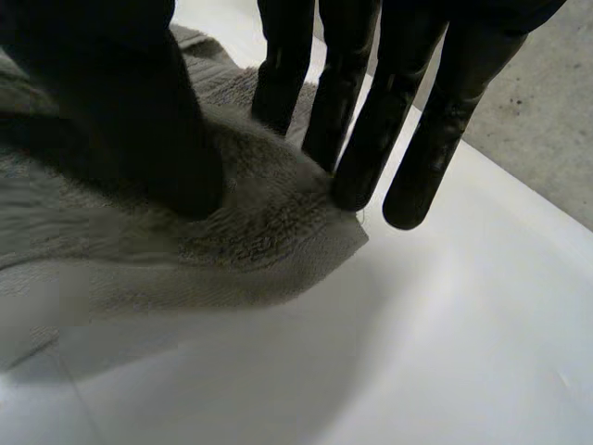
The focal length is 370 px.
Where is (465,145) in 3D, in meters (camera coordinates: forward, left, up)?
(0.500, -0.237, 0.102)

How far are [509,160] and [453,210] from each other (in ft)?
0.922

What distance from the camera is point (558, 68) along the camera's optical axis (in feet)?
1.448

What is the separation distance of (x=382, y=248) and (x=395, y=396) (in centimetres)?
8.0

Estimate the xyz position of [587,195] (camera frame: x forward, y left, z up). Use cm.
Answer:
(44.7, -36.5, 3.0)

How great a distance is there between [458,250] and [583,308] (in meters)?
0.106

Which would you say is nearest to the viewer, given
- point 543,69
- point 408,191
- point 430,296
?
point 408,191

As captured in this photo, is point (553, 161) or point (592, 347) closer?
point (592, 347)

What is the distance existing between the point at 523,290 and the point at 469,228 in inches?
2.26

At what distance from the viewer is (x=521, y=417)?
0.146 m

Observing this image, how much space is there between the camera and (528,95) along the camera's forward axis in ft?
1.526

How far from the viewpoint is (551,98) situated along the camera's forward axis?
1.480 feet

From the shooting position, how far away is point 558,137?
0.455 meters

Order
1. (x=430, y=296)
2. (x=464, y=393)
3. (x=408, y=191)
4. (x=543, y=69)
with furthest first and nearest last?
(x=543, y=69)
(x=430, y=296)
(x=464, y=393)
(x=408, y=191)

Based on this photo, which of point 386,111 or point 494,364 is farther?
point 494,364

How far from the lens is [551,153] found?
46.2 cm

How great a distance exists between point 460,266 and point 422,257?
3.0 cm

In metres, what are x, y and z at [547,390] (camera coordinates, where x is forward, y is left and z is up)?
(0.165, -0.116, -0.078)

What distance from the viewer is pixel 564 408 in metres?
0.161

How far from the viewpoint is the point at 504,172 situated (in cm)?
47.3

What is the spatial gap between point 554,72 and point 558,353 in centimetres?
39.9

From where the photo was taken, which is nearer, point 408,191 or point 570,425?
point 408,191

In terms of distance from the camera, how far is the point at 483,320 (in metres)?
0.186
